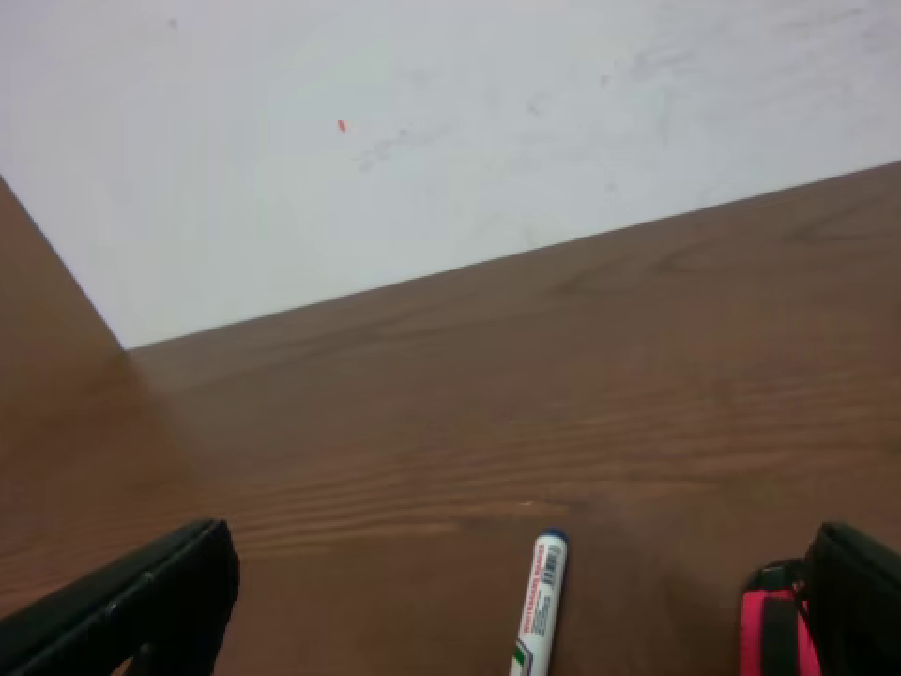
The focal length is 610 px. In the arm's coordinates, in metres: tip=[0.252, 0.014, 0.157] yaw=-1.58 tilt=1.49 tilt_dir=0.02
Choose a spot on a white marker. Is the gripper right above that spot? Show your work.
White marker: at (539, 616)
Going straight down, the gripper lands: below the picture
Offset right in the picture ≈ -0.031 m
Offset up in the picture ≈ 0.097 m
Picture right, in the arm's axes = (cos(yaw), sin(yaw)) = (cos(-1.58), sin(-1.58)) = (-0.009, -1.000)
Picture up, in the arm's axes = (-sin(yaw), cos(yaw)) = (1.000, -0.009)
Move = offset right · picture right + offset up · picture up = -0.031 · (-0.009, -1.000) + 0.097 · (1.000, -0.009) = (0.097, 0.030) m
New position = tip + move = (0.252, 0.014) + (0.097, 0.030) = (0.349, 0.044) m
Length of the move = √(0.097² + 0.030²) = 0.102 m
Lined up (within 0.02 m)? 0.102 ≥ 0.02, so no
